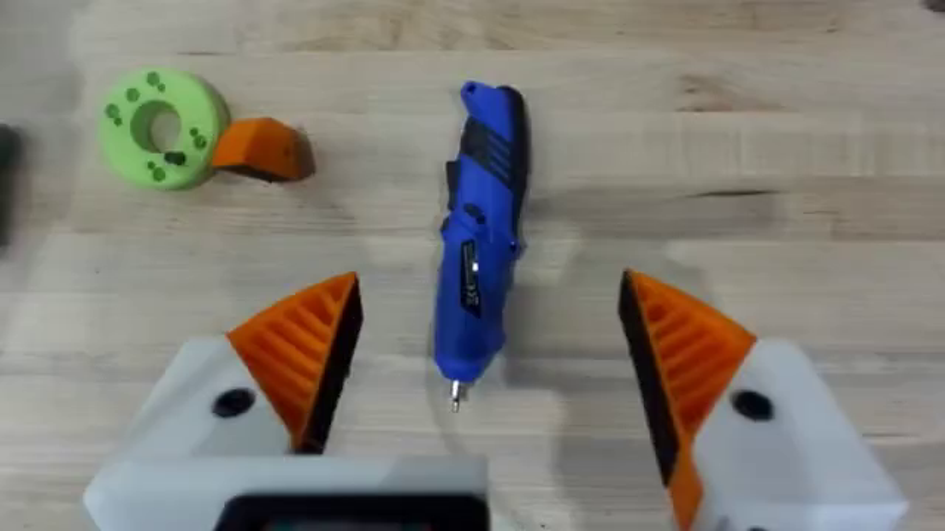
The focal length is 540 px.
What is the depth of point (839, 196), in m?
0.381
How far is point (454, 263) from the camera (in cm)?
35.7
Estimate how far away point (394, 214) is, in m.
0.399
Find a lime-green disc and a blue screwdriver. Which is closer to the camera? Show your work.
Lime-green disc: at (160, 126), depth ≈ 40.5 cm
Blue screwdriver: at (480, 252), depth ≈ 35.5 cm
Depths: 35.5 < 40.5
Closer to the camera: blue screwdriver
